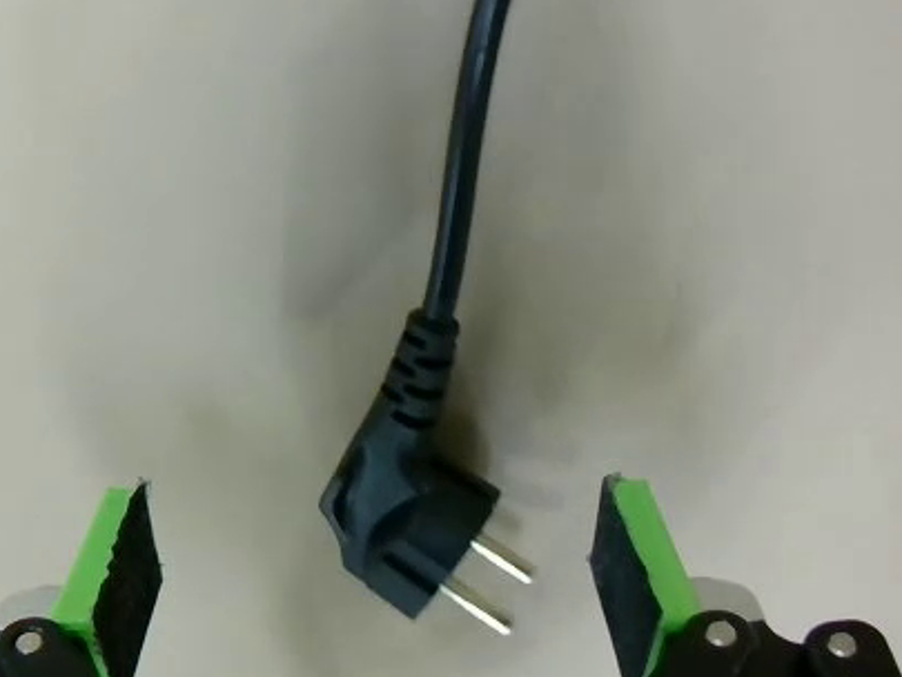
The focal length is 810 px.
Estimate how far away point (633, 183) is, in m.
0.174
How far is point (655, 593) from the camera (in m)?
0.100
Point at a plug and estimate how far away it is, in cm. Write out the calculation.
Pixel: (406, 513)
Edge pixels: (324, 512), (463, 471)
Span in the image = sqrt((463 - 324)^2 + (512 - 471)^2) = 145 px
Physical span ≈ 3.2 cm
Distance from the camera = focal length * physical span / span in the image = 810 * 3.2 / 145 = 17.9 cm
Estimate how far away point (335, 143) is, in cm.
17.9
